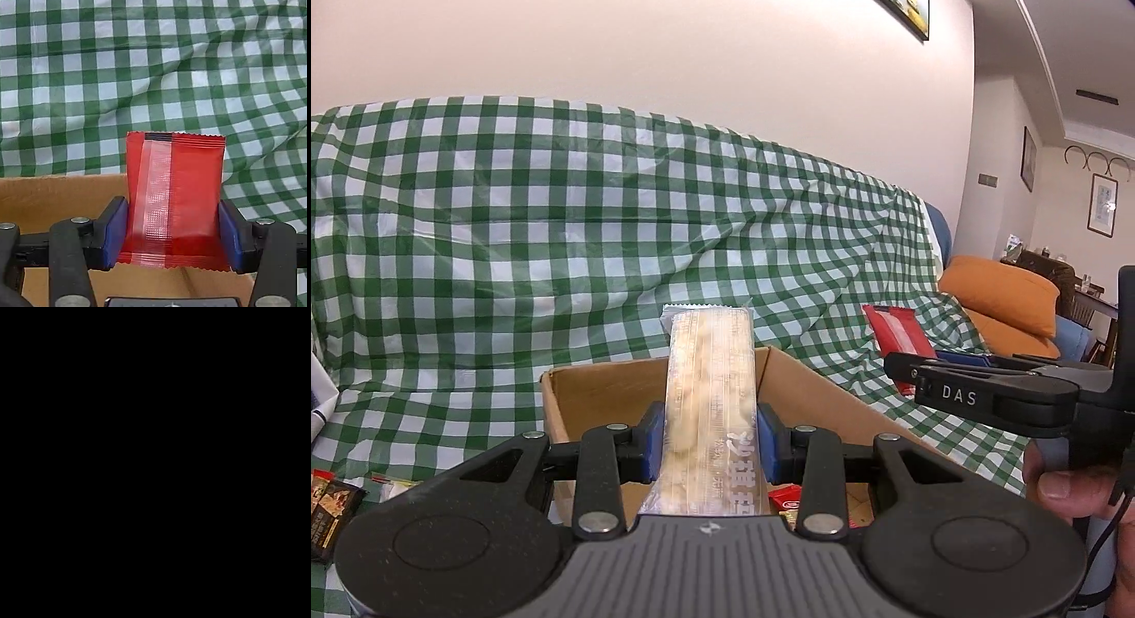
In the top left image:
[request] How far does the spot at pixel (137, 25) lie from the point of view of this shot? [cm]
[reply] 60.9 centimeters
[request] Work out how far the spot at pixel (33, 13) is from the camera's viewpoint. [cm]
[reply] 56.6 centimeters
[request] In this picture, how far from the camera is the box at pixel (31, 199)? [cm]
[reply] 38.0 centimeters
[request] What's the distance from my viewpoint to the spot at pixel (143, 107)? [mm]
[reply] 628 millimeters
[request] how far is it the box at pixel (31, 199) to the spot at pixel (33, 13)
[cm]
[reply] 37.2 centimeters
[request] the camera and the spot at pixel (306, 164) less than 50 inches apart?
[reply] Yep
